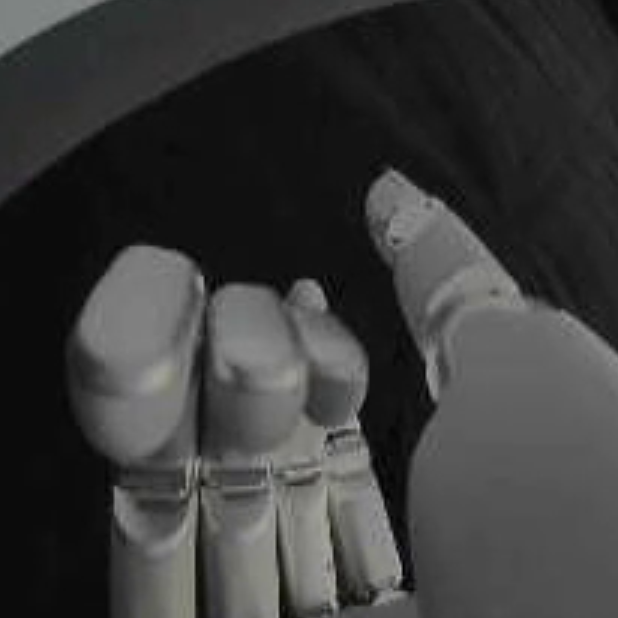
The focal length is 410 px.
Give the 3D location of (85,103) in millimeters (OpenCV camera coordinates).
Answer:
(-150, -108, 242)

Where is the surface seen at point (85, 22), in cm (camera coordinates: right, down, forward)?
(-12.7, -12.5, 19.2)

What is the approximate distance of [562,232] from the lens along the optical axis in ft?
3.58

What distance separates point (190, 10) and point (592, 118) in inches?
68.06

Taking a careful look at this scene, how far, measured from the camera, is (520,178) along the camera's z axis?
3.396ft

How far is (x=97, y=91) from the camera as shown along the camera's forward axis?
0.796 ft

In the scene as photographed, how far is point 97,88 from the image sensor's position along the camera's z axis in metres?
0.24

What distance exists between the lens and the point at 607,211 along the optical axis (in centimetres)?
126.8

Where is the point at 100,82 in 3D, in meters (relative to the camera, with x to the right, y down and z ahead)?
(-0.138, -0.117, 0.239)

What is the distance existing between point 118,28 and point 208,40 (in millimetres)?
89

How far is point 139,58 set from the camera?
0.25m

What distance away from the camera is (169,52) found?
10.55 inches

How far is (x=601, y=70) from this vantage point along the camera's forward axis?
152.4 cm

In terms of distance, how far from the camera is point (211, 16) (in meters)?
0.27
